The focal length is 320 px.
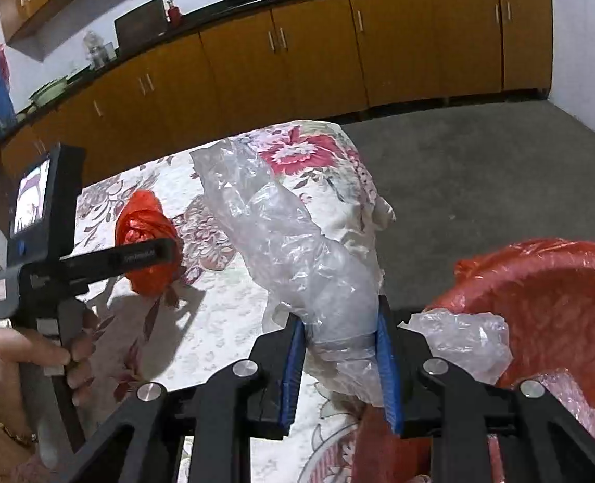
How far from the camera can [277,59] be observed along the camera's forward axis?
1369mm

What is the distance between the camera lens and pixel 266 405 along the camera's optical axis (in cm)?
6.9

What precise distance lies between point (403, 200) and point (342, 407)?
3.218 feet

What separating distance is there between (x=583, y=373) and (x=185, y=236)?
1.334 feet

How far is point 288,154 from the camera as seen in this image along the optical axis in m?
0.379

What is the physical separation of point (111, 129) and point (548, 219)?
216.7 centimetres

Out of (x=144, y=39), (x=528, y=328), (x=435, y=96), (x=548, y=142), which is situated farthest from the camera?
(x=144, y=39)

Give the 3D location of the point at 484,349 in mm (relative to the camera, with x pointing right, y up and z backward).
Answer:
(67, -41, -98)

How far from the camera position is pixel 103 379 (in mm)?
202

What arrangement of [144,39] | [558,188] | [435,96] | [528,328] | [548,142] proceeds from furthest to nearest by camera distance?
[144,39]
[435,96]
[548,142]
[558,188]
[528,328]

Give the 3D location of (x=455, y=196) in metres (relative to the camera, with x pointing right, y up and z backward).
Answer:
(0.533, 0.152, -0.987)

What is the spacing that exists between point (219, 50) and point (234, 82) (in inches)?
7.58

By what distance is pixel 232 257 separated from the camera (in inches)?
10.46

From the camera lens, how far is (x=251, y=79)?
1441mm

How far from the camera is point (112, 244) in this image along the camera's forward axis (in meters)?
0.348

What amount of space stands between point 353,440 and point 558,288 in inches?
6.92

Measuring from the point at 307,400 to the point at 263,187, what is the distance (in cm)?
11.1

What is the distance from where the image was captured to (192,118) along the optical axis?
1.581m

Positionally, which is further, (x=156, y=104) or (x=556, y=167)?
(x=156, y=104)

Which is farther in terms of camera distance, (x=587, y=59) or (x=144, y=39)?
(x=144, y=39)

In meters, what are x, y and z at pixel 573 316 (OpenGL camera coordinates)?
(0.212, -0.063, -0.177)

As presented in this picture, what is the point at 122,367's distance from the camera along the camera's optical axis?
0.207 metres

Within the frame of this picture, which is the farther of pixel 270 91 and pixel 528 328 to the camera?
pixel 270 91
